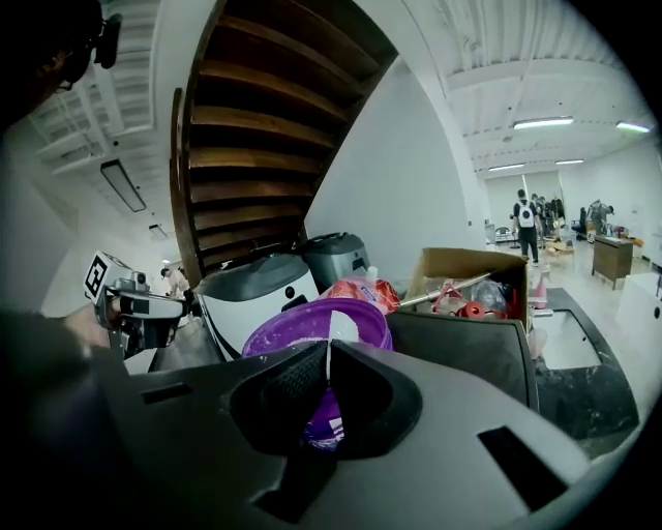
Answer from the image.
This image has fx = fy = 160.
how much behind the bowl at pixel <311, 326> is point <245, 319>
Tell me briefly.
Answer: Around 27.1 cm, I think.
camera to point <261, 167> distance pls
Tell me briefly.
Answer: The camera is 103.6 cm from point <261, 167>.
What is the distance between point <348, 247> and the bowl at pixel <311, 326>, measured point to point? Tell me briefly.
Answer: My estimate is 93.6 cm.
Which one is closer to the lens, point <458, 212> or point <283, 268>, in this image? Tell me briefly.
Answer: point <283, 268>
